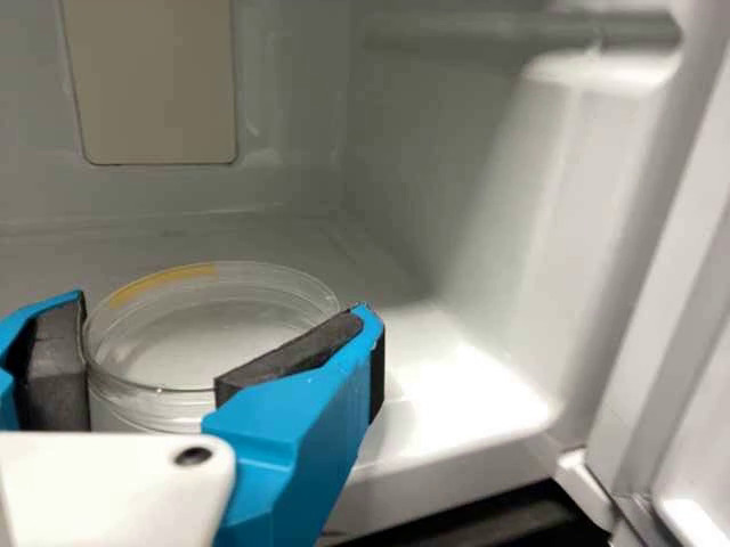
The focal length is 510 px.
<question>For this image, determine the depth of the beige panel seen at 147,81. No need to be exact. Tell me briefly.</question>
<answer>353mm from the camera.</answer>
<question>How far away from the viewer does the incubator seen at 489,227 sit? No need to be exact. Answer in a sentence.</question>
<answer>Its depth is about 241mm.</answer>
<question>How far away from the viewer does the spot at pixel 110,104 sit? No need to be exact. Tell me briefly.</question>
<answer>Depth: 352mm.</answer>
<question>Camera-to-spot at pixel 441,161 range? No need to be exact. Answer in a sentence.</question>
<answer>The spot at pixel 441,161 sits about 281mm away.</answer>
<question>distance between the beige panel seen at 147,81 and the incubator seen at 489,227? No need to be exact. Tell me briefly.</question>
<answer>Just about 259mm.</answer>
